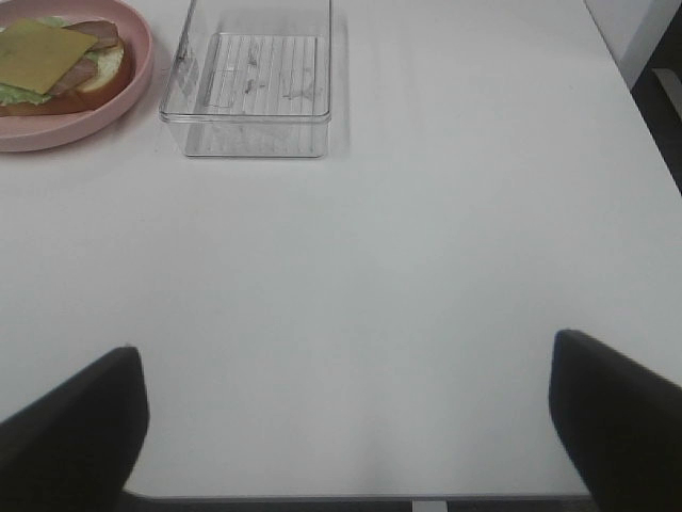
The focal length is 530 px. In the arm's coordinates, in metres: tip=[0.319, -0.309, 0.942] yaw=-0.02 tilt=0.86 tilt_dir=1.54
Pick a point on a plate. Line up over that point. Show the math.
Plate: pixel (36, 132)
Going straight down, the gripper lands at: (326, 470)
Offset right in the picture ≈ -0.230 m
Offset up in the picture ≈ 0.245 m
Picture right, in the arm's axes = (cos(yaw), sin(yaw)) = (cos(-0.02), sin(-0.02)) = (1.000, -0.020)
Picture up, in the arm's axes = (-sin(yaw), cos(yaw)) = (0.020, 1.000)
Move = offset right × picture right + offset up × picture up = -0.230 × (1.000, -0.020) + 0.245 × (0.020, 1.000) = (-0.225, 0.250) m
Goal = tip + move = (0.319, -0.309) + (-0.225, 0.250) = (0.094, -0.059) m
Length of the move = √((-0.225)² + 0.250²) = 0.336 m
Lined up before moving (within 0.02 m)? 0.336 ≥ 0.02, so no
